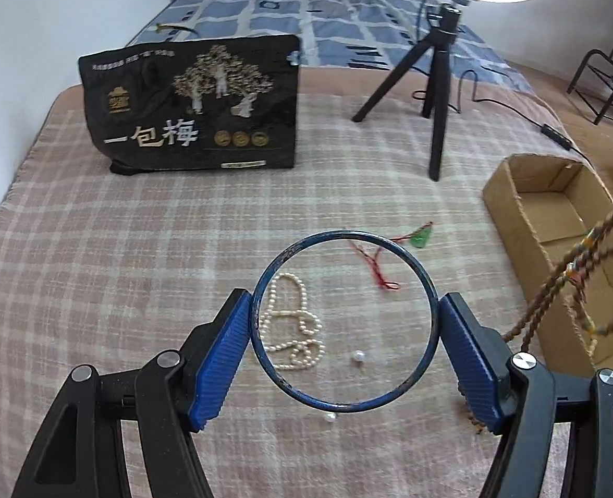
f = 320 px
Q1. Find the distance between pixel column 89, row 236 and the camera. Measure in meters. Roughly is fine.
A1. Depth: 0.29 meters.

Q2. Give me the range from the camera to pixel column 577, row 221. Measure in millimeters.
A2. The camera is 319 millimeters from pixel column 577, row 221.

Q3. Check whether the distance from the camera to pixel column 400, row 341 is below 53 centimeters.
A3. yes

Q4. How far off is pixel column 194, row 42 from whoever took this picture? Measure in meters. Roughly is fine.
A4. Around 0.23 meters.

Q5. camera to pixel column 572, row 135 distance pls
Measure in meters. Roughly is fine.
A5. Somewhere near 1.04 meters.

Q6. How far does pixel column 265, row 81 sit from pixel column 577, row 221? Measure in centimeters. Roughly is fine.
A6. About 43 centimeters apart.

